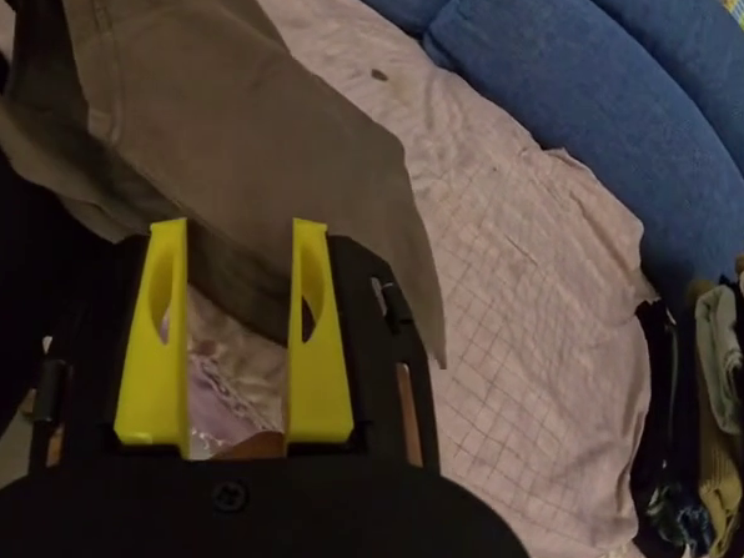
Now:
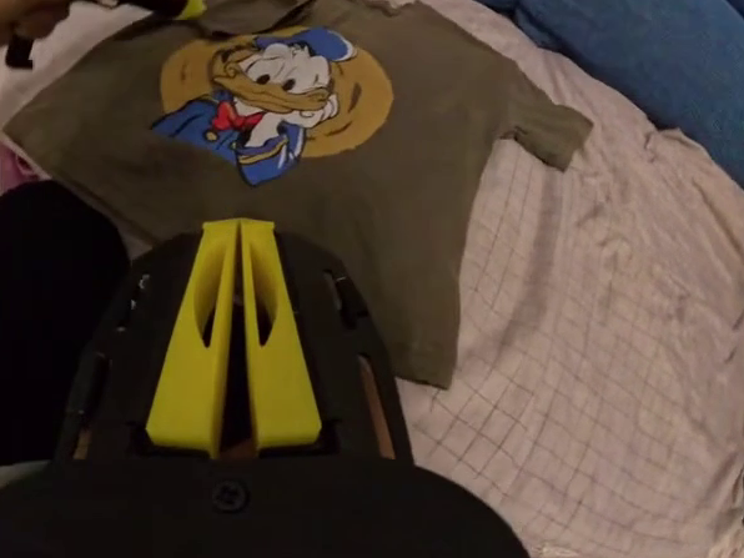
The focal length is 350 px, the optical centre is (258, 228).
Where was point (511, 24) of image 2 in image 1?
[414, 43]
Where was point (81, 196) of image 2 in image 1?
[4, 58]
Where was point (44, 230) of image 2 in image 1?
out of view
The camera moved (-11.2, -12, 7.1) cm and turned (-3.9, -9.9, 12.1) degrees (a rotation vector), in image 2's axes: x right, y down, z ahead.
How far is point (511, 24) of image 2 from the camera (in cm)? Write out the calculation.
Same point in image 1: (414, 43)
Lens distortion: too large to triangulate
Depth by eye: about 44.4 cm
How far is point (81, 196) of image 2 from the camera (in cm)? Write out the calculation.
Same point in image 1: (4, 58)
Lens distortion: too large to triangulate
Depth by eye: about 25.3 cm
